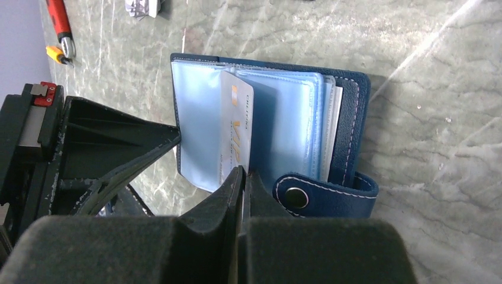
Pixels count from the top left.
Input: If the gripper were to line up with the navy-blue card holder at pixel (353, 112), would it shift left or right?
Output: right
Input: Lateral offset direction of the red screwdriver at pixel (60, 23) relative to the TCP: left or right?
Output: left
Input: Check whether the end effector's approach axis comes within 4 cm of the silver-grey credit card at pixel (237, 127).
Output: yes
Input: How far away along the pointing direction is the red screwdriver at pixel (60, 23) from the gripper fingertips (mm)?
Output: about 292 mm
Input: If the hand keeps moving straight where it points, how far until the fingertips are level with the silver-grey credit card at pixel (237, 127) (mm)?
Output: about 21 mm
